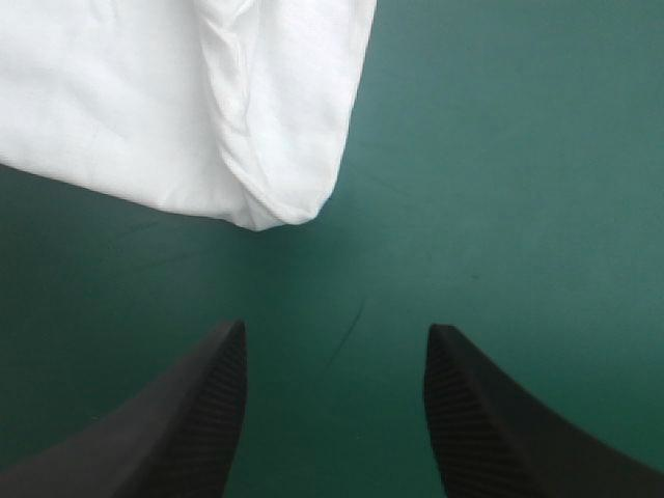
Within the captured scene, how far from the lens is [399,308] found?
0.251 m

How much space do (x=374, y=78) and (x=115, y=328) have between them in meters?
0.164

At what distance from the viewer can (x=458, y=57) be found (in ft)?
0.795

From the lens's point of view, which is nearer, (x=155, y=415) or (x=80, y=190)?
(x=155, y=415)

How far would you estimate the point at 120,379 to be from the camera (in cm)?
23.7

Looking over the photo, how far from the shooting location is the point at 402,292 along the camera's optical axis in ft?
0.821

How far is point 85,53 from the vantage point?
0.720 ft

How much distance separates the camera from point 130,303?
0.234m

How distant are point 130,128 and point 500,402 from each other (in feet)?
0.636

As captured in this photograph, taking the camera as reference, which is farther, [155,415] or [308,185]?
[308,185]

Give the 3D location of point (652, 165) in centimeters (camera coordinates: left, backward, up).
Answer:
(-16.1, -25.9, 3.0)

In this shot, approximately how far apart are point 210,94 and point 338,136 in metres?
0.059

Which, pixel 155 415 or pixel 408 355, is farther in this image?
pixel 408 355

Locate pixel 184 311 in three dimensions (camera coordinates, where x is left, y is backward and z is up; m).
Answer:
(0.068, -0.237, -0.040)

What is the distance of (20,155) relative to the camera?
0.219m

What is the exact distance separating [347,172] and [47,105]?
132mm

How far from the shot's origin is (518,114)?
248mm

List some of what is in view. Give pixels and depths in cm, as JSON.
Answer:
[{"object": "shirt", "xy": [135, 104], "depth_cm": 22.4}]
